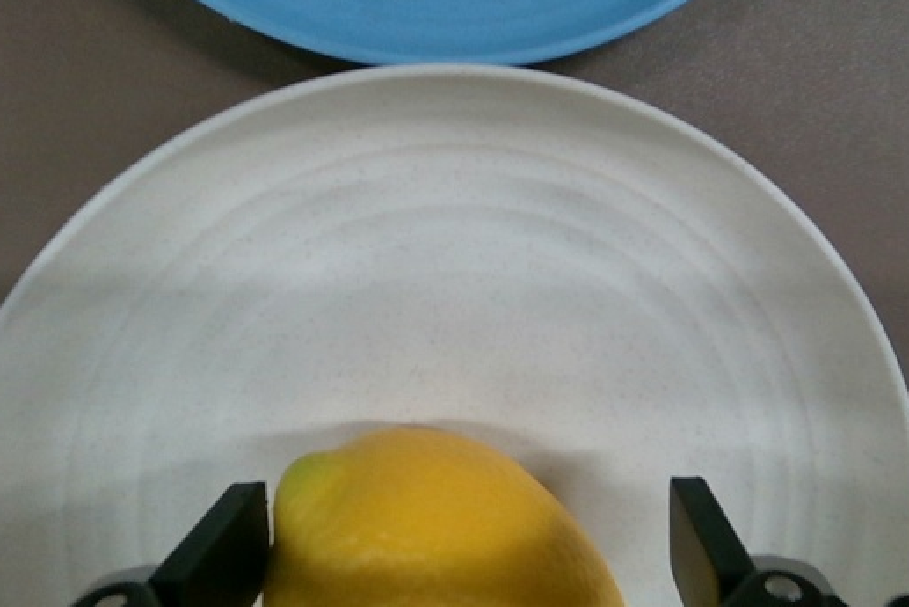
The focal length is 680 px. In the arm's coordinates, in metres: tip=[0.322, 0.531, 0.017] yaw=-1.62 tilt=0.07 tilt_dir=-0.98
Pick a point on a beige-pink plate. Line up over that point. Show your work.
Beige-pink plate: pixel (473, 241)
Where the gripper would land: (469, 491)
Offset right in the picture ≈ 0.002 m
Offset up in the picture ≈ 0.059 m
Picture right, in the arm's axes = (cos(yaw), sin(yaw)) = (cos(-1.62), sin(-1.62)) = (-0.049, -0.999)
Picture up, in the arm's axes = (-sin(yaw), cos(yaw)) = (0.999, -0.049)
Move = offset right × picture right + offset up × picture up = 0.002 × (-0.049, -0.999) + 0.059 × (0.999, -0.049) = (0.059, -0.005) m
New position = tip + move = (0.322, 0.531) + (0.059, -0.005) = (0.381, 0.526) m
Distance to move = √(0.059² + (-0.005)²) = 0.059 m
Lined up before the move (within 0.02 m)? 0.059 ≥ 0.02, so no
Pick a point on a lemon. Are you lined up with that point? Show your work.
Lemon: pixel (442, 549)
Where the gripper would land: (469, 491)
Offset right in the picture ≈ -0.005 m
Offset up in the picture ≈ 0.005 m, ignoring height (the point only appears below the landing spot because of the viewpoint)
Picture right, in the arm's axes = (cos(yaw), sin(yaw)) = (cos(-1.62), sin(-1.62)) = (-0.049, -0.999)
Picture up, in the arm's axes = (-sin(yaw), cos(yaw)) = (0.999, -0.049)
Move = offset right × picture right + offset up × picture up = -0.005 × (-0.049, -0.999) + 0.005 × (0.999, -0.049) = (0.005, 0.005) m
New position = tip + move = (0.322, 0.531) + (0.005, 0.005) = (0.327, 0.536) m
Distance to move = √(0.005² + 0.005²) = 0.007 m
Lined up (within 0.02 m)? 0.007 < 0.02, so yes
